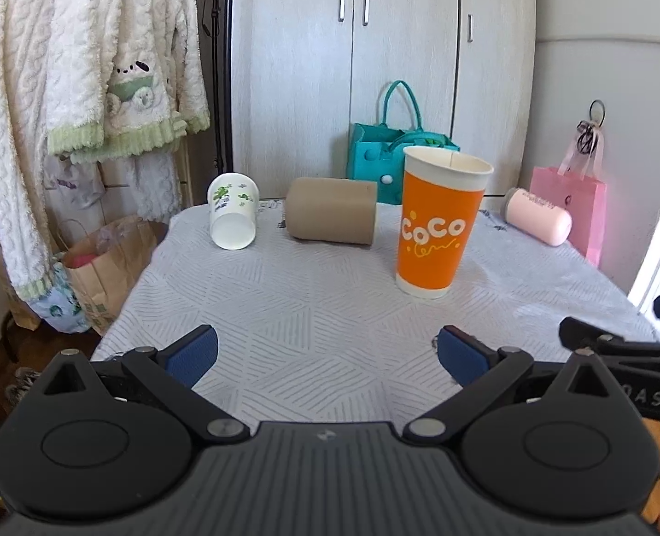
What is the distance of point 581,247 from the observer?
776 mm

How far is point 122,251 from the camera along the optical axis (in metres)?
0.850

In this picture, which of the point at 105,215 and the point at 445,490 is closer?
the point at 445,490

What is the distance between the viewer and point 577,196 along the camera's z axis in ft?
2.558

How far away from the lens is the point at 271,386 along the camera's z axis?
8.89 inches

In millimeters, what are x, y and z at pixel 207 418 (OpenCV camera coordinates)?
(-25, 32, 64)

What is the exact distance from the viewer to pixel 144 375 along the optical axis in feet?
0.249

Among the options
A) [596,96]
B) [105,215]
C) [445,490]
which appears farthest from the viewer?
[105,215]

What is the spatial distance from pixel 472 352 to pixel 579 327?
0.311ft

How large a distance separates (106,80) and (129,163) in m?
0.406

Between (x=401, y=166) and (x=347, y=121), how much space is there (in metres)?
0.238

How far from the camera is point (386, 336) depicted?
0.909ft

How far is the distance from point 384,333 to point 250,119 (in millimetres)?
816

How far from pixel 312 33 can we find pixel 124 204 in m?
0.859

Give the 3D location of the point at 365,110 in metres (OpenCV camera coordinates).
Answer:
(0.106, -0.460, 0.931)

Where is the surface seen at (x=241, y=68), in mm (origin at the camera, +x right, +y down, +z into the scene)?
(-243, -545, 805)

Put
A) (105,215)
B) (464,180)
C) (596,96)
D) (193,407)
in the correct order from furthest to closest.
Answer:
1. (105,215)
2. (596,96)
3. (464,180)
4. (193,407)

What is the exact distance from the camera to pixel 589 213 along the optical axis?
2.386 ft

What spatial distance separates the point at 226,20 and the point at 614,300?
3.406ft

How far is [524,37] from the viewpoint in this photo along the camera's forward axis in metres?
0.856

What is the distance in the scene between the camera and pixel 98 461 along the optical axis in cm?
4.4

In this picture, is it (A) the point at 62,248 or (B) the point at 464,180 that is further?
(A) the point at 62,248

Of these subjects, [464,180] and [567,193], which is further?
[567,193]
